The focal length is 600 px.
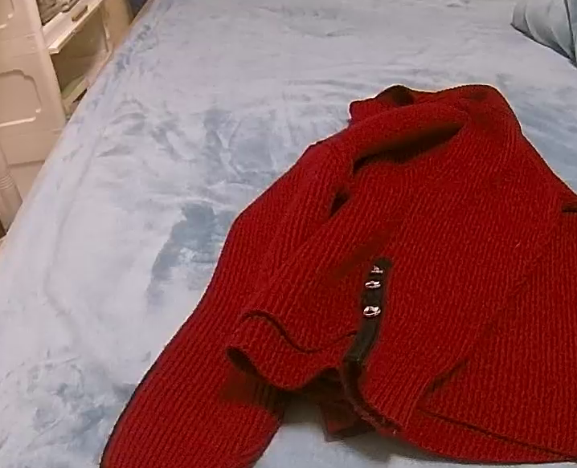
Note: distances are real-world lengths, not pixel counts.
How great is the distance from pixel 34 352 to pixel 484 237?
1.457 feet

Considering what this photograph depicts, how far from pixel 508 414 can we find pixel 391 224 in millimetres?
215

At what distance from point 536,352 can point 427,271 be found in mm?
120

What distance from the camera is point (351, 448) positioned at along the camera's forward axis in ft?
1.325

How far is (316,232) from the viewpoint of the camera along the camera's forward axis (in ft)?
1.676

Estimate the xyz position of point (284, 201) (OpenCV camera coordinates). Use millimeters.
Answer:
(-3, -32, 583)

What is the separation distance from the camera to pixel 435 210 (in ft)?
1.980

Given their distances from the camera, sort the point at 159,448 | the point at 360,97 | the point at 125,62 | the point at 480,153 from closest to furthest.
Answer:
the point at 159,448
the point at 480,153
the point at 360,97
the point at 125,62

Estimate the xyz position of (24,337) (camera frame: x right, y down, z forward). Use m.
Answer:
(-0.246, 0.090, 0.513)

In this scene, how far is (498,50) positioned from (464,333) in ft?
2.645

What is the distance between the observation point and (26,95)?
1.195m

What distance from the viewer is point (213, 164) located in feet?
2.429

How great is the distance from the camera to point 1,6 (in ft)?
3.450

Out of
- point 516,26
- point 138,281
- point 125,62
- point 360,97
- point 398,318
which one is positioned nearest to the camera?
point 398,318

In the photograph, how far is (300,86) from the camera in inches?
36.45

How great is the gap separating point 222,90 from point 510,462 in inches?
28.07

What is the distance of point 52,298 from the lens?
554 mm

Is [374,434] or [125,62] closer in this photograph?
[374,434]

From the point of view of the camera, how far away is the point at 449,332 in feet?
1.543

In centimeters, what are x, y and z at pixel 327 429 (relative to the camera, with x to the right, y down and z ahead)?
(2.9, 13.9, 41.1)

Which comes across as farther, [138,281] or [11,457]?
[138,281]

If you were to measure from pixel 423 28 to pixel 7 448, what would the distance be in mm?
1090
